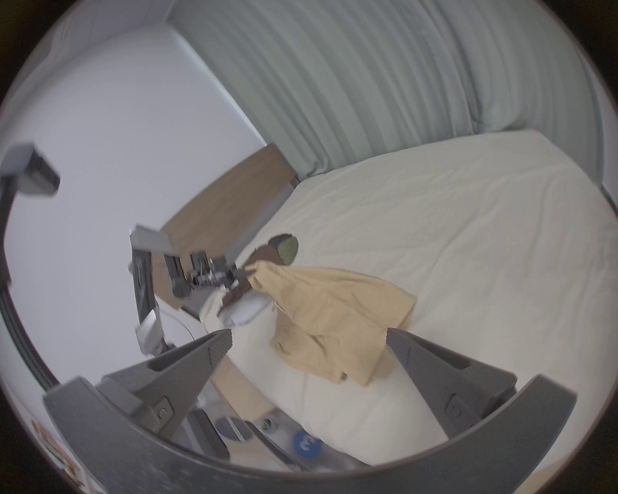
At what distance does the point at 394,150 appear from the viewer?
1020 mm

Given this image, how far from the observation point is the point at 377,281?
0.354 m

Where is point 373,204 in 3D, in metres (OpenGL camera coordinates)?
(0.278, 0.184, -0.681)

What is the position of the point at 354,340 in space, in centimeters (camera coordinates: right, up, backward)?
(8.8, -18.1, -29.3)

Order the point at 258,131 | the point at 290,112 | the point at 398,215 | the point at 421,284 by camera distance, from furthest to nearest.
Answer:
the point at 258,131 → the point at 290,112 → the point at 398,215 → the point at 421,284

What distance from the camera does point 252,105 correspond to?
111.8 cm

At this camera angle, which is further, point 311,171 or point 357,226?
point 311,171

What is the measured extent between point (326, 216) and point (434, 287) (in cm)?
59.9

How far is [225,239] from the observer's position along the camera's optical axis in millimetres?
1073

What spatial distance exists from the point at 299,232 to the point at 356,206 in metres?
0.312

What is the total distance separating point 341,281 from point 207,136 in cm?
143.7

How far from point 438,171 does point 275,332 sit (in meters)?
0.922

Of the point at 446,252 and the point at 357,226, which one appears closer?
the point at 446,252

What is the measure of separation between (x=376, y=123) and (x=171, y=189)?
1.448 metres

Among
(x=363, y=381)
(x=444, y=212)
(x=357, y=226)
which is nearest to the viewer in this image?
(x=363, y=381)

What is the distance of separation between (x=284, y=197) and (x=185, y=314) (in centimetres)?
121.4

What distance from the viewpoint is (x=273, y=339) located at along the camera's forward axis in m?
0.462

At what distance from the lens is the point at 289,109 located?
1099mm

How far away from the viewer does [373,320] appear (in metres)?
0.318

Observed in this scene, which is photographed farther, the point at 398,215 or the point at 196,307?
the point at 196,307

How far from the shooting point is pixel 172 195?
2.903ft

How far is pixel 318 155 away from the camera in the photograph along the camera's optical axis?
4.428 feet

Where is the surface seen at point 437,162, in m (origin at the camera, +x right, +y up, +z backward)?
(0.632, 0.416, -0.636)
